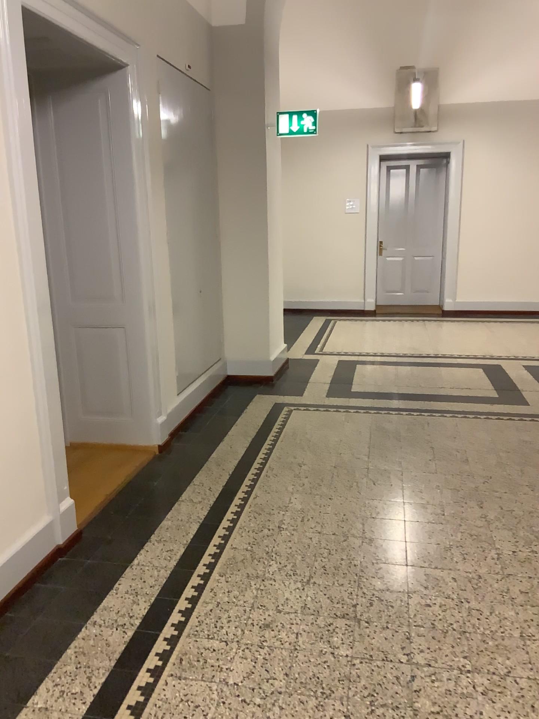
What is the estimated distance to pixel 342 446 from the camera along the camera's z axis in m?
3.94

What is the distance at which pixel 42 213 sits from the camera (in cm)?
371

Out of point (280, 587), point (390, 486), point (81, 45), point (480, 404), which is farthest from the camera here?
point (480, 404)

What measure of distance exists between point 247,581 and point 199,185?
129 inches

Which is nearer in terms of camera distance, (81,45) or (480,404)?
(81,45)

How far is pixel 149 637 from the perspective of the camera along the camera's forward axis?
2.16 metres

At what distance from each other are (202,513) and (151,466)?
2.34ft

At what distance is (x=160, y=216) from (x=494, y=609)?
9.20 feet

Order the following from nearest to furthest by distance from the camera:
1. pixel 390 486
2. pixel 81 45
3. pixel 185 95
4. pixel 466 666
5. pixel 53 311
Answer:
1. pixel 466 666
2. pixel 81 45
3. pixel 390 486
4. pixel 53 311
5. pixel 185 95

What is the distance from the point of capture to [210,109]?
487cm

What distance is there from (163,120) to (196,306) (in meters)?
1.49

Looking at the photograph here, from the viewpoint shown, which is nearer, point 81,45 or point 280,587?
point 280,587

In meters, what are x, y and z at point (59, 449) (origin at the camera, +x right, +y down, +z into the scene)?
(-0.96, 0.45, 2.74)

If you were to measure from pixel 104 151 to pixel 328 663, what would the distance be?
9.63 feet

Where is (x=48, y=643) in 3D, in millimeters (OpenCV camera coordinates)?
(-790, 1043, 2145)

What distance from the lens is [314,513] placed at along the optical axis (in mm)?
3055

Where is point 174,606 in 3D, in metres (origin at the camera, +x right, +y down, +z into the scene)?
(-0.37, 0.99, 2.33)

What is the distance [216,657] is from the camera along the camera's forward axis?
206 cm

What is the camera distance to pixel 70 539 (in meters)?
2.78

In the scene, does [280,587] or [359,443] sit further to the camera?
[359,443]

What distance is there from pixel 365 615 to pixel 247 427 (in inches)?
85.0

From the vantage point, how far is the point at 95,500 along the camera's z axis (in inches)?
126

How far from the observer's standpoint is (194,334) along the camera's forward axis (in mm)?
4777
